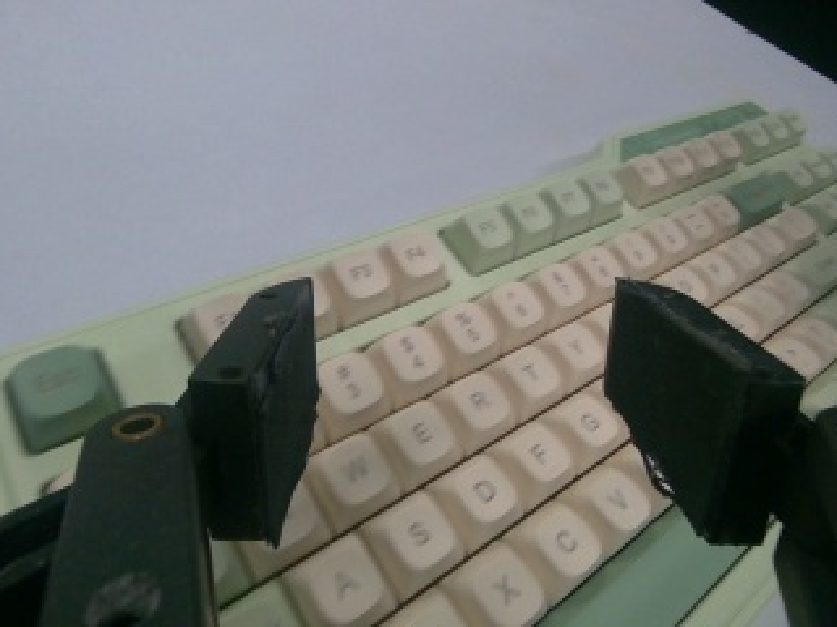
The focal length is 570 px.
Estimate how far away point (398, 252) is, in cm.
16.2
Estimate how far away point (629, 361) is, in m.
0.096
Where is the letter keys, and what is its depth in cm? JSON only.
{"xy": [479, 432], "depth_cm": 14.0}
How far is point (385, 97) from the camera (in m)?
0.284
